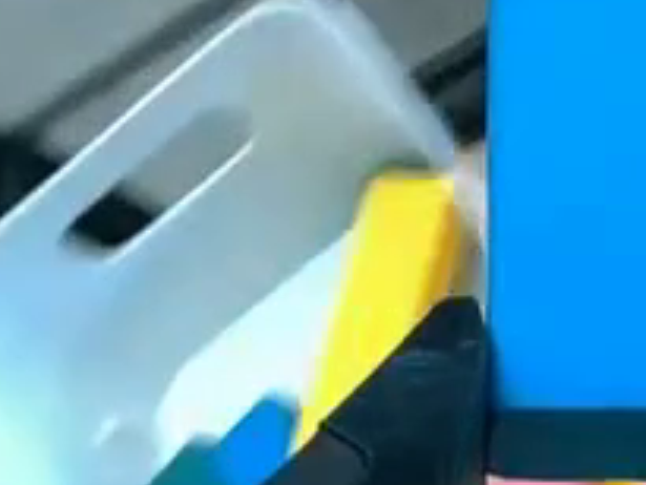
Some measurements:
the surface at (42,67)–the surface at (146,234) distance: 1746 mm
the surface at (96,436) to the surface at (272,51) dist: 123 mm
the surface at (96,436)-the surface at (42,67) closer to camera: the surface at (96,436)
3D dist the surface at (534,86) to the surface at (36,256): 190 mm
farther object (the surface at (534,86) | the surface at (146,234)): the surface at (146,234)
